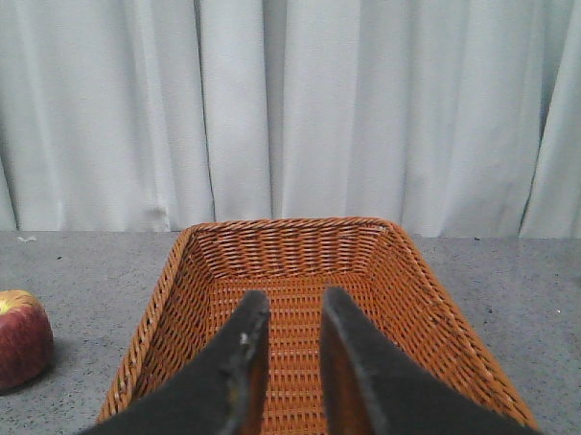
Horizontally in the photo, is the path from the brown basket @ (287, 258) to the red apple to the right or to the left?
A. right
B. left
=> B.
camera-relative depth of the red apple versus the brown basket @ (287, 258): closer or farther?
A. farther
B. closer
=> B.
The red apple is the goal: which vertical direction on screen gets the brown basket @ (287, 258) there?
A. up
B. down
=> B.
